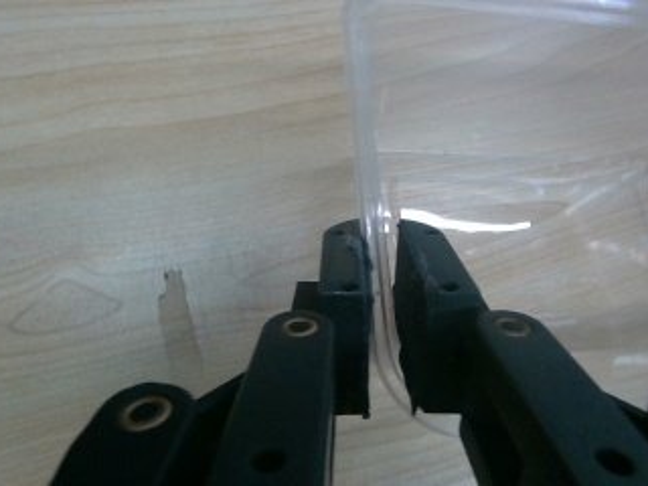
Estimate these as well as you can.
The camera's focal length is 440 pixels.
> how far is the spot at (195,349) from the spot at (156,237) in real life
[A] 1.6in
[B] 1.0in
A
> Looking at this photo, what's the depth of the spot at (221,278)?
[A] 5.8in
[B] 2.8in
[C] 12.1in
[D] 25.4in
A
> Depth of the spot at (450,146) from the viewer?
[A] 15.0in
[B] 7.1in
B
